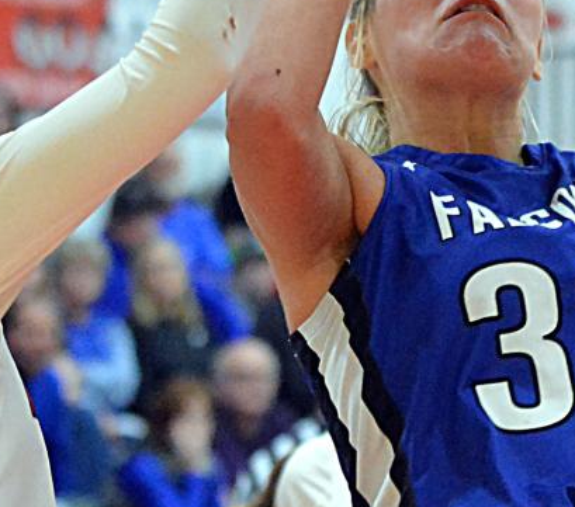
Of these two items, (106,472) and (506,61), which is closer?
(506,61)

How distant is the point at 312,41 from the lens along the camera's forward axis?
5116mm

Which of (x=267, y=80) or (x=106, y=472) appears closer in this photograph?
(x=267, y=80)

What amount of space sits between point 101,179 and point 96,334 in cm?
1399

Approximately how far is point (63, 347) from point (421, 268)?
515 inches

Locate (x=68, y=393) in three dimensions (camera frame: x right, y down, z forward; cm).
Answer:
(-93, 59, 1699)

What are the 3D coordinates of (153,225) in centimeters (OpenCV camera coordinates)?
(-66, -14, 1995)

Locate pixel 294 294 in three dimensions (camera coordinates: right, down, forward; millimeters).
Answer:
(9, 54, 5337)

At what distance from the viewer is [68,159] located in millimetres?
4649

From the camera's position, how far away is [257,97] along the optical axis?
5043 mm

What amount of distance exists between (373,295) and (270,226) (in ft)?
0.53

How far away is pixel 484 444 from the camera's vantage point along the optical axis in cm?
496

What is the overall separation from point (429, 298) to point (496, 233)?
147 mm

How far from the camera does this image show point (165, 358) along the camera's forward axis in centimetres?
1824

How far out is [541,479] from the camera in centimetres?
489

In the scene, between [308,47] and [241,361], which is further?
[241,361]

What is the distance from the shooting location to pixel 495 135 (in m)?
5.70

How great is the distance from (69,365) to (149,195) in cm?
278

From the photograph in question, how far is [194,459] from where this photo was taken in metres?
16.8

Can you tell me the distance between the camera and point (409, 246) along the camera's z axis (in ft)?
17.1

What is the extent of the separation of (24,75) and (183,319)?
4.28 m
